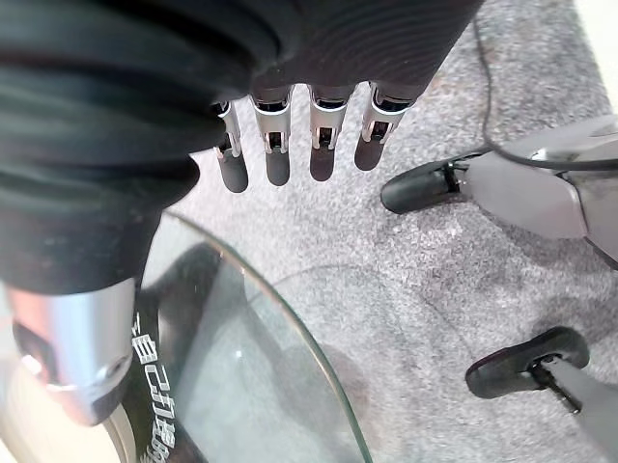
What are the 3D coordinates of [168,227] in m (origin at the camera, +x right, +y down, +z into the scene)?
(-0.099, -0.016, 0.245)

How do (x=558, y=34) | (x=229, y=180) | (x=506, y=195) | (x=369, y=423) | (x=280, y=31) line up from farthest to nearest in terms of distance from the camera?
(x=369, y=423) → (x=558, y=34) → (x=506, y=195) → (x=229, y=180) → (x=280, y=31)

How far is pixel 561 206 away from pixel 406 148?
361mm

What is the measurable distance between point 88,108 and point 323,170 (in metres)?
0.14

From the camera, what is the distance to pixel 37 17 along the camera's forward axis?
3.4 cm

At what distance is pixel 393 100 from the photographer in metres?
0.10

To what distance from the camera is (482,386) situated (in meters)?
0.56

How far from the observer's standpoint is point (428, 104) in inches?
20.50

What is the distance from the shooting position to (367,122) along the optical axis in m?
0.13

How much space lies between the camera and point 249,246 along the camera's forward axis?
2.172 feet

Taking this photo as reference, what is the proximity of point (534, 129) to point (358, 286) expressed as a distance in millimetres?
384

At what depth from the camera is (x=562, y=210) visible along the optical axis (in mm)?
213

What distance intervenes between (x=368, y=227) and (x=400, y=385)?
0.33 meters

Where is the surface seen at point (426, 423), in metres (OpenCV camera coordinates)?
(0.267, 0.355, 0.626)

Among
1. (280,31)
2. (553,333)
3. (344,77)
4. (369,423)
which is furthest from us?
(369,423)

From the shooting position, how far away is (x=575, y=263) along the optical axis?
1.677ft

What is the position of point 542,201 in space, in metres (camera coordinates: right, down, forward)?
(0.181, -0.034, 0.225)

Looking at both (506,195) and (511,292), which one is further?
(511,292)

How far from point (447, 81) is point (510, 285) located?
364mm

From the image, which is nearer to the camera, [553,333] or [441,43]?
[441,43]

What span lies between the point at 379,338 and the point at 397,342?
0.03 m

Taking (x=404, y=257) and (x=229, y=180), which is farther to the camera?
(x=404, y=257)

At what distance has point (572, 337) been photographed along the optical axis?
0.51m
